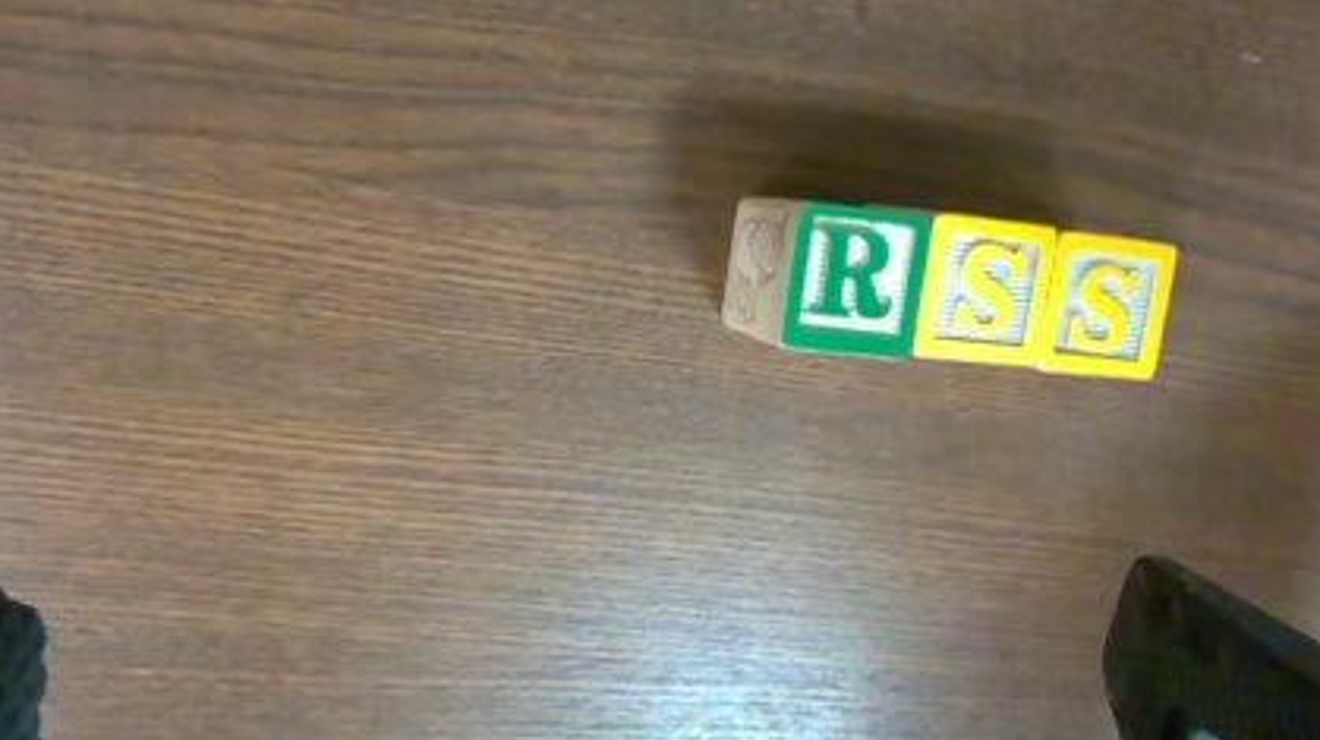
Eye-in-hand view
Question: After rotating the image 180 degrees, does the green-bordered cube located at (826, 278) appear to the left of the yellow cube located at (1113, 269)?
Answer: No

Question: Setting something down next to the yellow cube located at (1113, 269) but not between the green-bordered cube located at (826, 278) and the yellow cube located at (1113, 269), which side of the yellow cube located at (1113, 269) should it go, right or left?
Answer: Right

